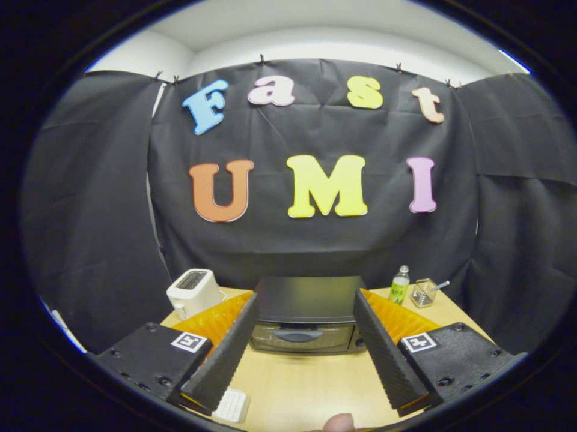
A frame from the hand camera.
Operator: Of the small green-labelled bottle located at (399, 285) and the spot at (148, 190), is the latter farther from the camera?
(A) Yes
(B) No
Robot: A
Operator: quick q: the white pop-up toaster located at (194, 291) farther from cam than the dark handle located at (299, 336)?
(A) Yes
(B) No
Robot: A
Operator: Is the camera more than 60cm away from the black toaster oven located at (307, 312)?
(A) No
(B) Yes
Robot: A
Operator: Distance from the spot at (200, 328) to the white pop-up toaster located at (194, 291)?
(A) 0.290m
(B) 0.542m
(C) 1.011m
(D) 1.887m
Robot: B
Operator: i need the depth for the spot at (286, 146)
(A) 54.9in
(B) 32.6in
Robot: B
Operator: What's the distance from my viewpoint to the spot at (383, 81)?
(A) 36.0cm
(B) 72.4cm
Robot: B
